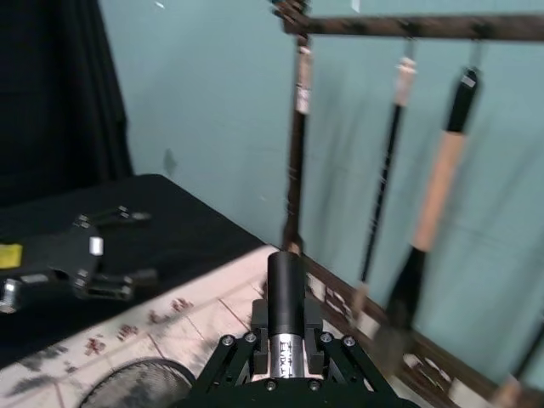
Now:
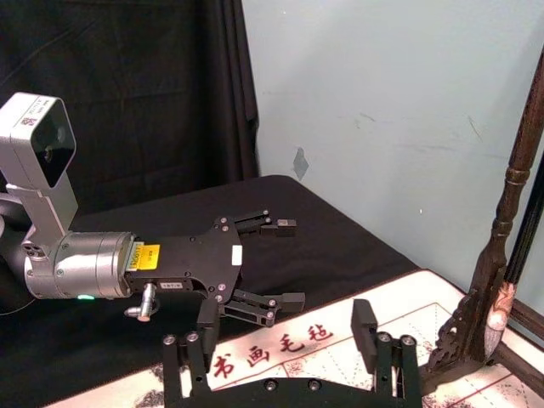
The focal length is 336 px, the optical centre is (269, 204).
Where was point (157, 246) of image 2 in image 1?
[19, 246]
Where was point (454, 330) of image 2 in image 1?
hidden
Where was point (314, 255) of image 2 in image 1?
[181, 243]
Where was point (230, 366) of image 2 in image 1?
[102, 345]
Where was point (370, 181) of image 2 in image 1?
[226, 177]
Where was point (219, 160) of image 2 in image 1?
[89, 161]
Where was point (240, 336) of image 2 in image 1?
[110, 317]
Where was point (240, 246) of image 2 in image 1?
[98, 238]
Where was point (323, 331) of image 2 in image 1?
[184, 303]
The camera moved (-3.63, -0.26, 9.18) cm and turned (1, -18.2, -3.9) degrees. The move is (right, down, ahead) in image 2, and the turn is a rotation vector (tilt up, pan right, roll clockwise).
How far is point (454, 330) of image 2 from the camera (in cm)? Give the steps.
Match in image 1: hidden, so can't triangulate
Estimated depth ≈ 28.3 cm
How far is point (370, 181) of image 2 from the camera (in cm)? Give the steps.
Match in image 1: (226, 177)
Lens distortion: small
Corrected for the turn = (226, 177) rotated by (-1, 18.2, 3.9) degrees = (335, 183)
Shift in x = 335 − 370 = -35 px
Pixels from centre = 335 − 269 = 66 px
Depth = (focal length × move right − pixels from centre × move ahead) / shift = (336 × (-3.63) − 66 × 9.18) / (-35) = (-1219.68 − 605.88) / (-35) = -1825.56 / (-35) = 52.2 cm
